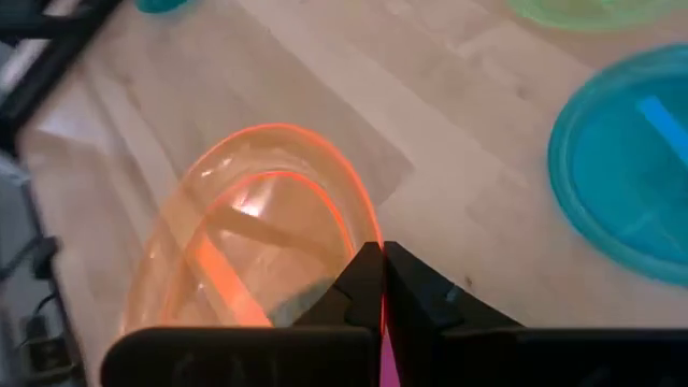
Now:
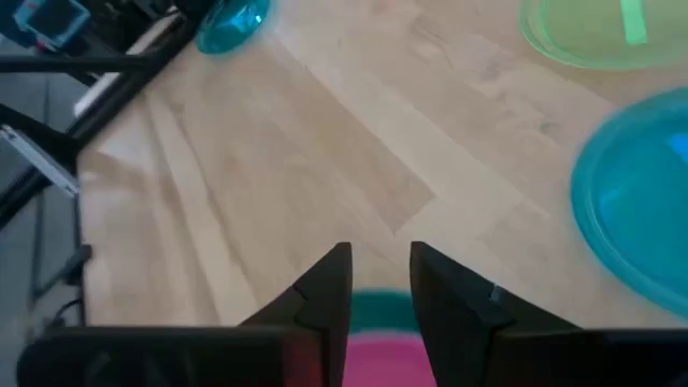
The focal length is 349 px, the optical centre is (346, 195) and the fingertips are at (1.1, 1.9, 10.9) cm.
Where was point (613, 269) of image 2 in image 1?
[586, 234]
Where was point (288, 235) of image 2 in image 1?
[267, 215]
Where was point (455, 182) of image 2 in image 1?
[434, 152]
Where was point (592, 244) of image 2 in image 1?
[566, 209]
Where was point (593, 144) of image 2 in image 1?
[568, 110]
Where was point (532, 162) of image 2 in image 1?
[511, 129]
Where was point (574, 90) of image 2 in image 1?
[550, 52]
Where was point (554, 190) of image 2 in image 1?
[531, 157]
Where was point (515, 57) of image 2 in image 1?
[490, 14]
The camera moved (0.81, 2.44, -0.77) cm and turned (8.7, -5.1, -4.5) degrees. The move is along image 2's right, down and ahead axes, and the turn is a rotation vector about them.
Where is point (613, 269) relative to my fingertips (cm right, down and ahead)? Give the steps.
Same point in image 1: (586, 234)
Lens distortion: small
Without the rotation = (586, 234) rotated by (-8.7, 5.1, 4.5) degrees = (638, 316)
Shift in y = 316 − 269 = 47 px
Pixels from centre = 316 − 195 = 121 px
Depth = (focal length × move down − pixels from centre × move ahead) / shift = (349 × 2.44 − 121 × (-0.77)) / 47 = (851.56 − (-93.17)) / 47 = 944.73 / 47 = 20.1 cm
Right of the camera ≈ 15.6 cm
Down from the camera ≈ 4.3 cm
Offset = (right, down, depth) − fingertips = (15.6, 4.3, 20.1) − (1.1, 1.9, 10.9) = (14.5, 2.4, 9.2) cm
Would the fingertips close on that exact spot? no
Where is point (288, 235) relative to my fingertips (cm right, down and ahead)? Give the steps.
Same point in image 1: (267, 215)
Lens distortion: small
Without the rotation = (267, 215) rotated by (-8.7, 5.1, 4.5) degrees = (295, 263)
Shift in y = 263 − 235 = 28 px
Pixels from centre = 263 − 195 = 68 px
Depth = (focal length × move down − pixels from centre × move ahead) / shift = (349 × 2.44 − 68 × (-0.77)) / 28 = (851.56 − (-52.36)) / 28 = 903.92 / 28 = 32.3 cm
Right of the camera = (x − centre x) × depth / focal length = (288 − 346) × 32.3 / 349 = -5.4 cm
Down from the camera = (y − centre y) × depth / focal length = (235 − 195) × 32.3 / 349 = 3.7 cm
Offset = (right, down, depth) − fingertips = (-5.4, 3.7, 32.3) − (1.1, 1.9, 10.9) = (-6.5, 1.8, 21.4) cm
Would the fingertips close on that exact spot? no
